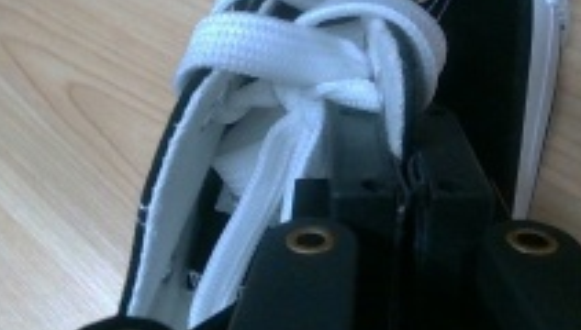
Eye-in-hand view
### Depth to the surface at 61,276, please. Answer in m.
0.191 m

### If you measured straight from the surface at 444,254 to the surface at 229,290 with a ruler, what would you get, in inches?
1.8 in

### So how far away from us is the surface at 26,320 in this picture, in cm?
18.9 cm

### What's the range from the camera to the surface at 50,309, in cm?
18.8 cm

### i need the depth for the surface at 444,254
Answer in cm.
7.9 cm

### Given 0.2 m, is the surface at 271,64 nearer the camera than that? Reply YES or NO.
YES

